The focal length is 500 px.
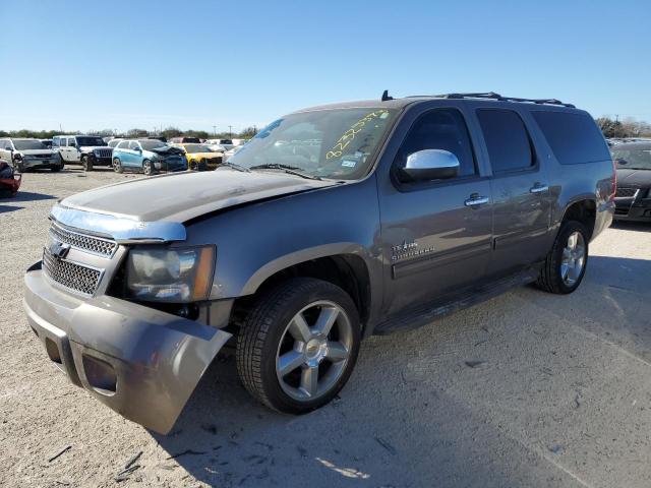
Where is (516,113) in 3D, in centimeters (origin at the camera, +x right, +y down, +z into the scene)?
(170, -117, 445)

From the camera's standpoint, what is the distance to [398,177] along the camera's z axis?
10.7ft

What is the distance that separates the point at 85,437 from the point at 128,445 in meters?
0.25

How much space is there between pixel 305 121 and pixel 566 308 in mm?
3015

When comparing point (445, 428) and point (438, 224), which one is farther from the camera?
point (438, 224)

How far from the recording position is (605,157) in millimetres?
5508

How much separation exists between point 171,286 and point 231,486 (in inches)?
38.5

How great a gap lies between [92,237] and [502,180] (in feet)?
9.91

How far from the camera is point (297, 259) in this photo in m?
2.69

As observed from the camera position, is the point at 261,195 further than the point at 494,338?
No

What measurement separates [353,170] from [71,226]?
5.51 feet

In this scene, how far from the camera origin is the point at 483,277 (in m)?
4.04

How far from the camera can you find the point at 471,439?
269cm

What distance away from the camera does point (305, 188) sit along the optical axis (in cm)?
291

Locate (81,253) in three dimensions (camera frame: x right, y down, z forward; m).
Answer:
(-1.28, 0.05, 2.63)

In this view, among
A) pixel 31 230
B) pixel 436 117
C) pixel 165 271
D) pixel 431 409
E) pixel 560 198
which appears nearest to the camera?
pixel 165 271

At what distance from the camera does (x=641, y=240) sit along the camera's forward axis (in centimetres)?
809

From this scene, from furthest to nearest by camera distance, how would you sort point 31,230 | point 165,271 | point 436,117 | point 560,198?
point 31,230, point 560,198, point 436,117, point 165,271

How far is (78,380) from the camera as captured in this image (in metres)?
2.46

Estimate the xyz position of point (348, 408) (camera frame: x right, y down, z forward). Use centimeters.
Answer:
(14, 98, 298)

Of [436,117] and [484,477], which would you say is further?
[436,117]

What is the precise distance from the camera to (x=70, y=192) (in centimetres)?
1500

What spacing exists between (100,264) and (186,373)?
74 centimetres
